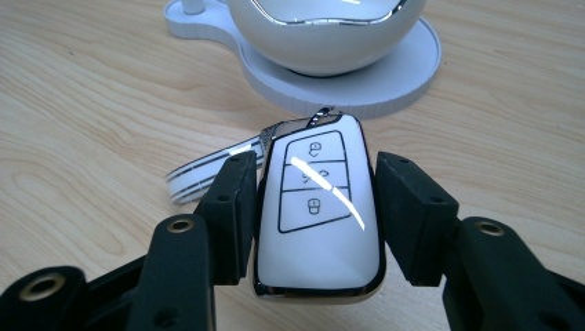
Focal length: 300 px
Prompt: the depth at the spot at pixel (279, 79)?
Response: 22.5 centimetres

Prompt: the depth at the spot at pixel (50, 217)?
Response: 17.9 centimetres

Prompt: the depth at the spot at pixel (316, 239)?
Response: 8.6 centimetres

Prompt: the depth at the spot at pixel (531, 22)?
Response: 28.9 centimetres

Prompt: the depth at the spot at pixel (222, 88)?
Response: 24.1 centimetres

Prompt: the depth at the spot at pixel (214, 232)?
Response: 7.4 centimetres

